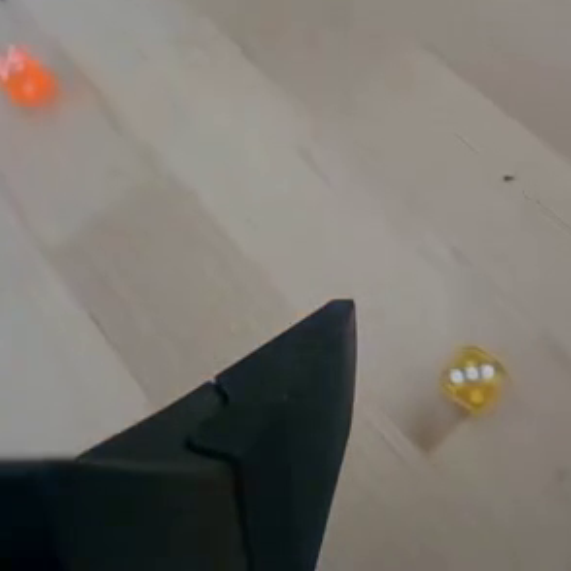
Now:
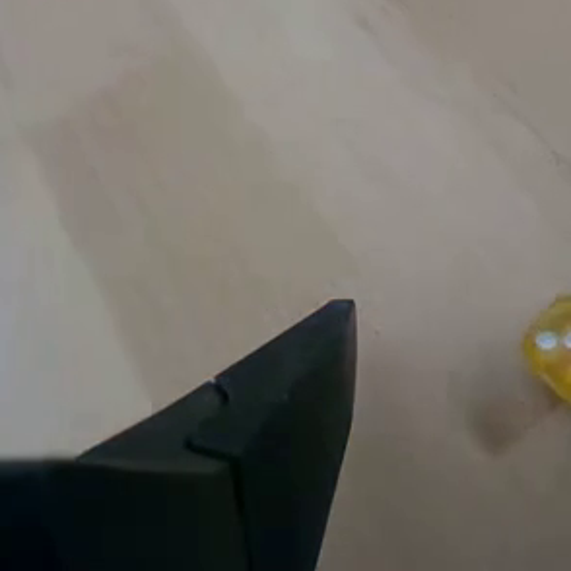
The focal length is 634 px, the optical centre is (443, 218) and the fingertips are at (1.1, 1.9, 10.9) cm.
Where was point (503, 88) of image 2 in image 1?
[410, 200]
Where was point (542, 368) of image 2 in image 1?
[454, 392]
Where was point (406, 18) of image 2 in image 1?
[334, 147]
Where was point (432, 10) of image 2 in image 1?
[352, 141]
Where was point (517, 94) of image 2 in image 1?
[420, 204]
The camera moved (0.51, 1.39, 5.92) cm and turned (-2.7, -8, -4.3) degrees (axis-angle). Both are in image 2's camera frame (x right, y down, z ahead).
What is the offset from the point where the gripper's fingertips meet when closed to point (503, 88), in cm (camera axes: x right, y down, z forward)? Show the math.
Match in image 1: (410, 200)
Lens distortion: small
Corrected for the turn = (410, 200) rotated by (2.7, 8, 4.3) degrees = (501, 171)
Parallax in y = 171 − 88 = 83 px
Pixels from centre = 171 − 218 = -47 px
Depth = (focal length × move down − pixels from centre × move ahead) ÷ parallax = (634 × 1.39 − (-47) × 5.92) ÷ 83 = (881.26 − (-278.24)) ÷ 83 = 1159.5 ÷ 83 = 14.0 cm
Right of the camera = (x − centre x) × depth ÷ focal length = (503 − 443) × 14.0 ÷ 634 = 1.3 cm
Down from the camera = (y − centre y) × depth ÷ focal length = (88 − 218) × 14.0 ÷ 634 = -2.9 cm
From the fingertips = (right, down, depth) − fingertips = (1.3, -2.9, 14.0) − (1.1, 1.9, 10.9) = (0.2, -4.8, 3.1) cm
Between the fingers? no
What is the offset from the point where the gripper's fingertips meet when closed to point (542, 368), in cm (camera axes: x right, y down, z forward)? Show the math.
Match in image 1: (454, 392)
Lens distortion: small, but the point shifts too little to triangulate reliably
Depth by eye ≈ 10.7 cm
Right of the camera = (x − centre x) × depth ÷ focal length = (542 − 443) × 10.7 ÷ 634 = 1.7 cm
Down from the camera = (y − centre y) × depth ÷ focal length = (368 − 218) × 10.7 ÷ 634 = 2.5 cm
From the fingertips = (right, down, depth) − fingertips = (1.7, 2.5, 10.7) − (1.1, 1.9, 10.9) = (0.6, 0.6, -0.2) cm
Between the fingers? yes
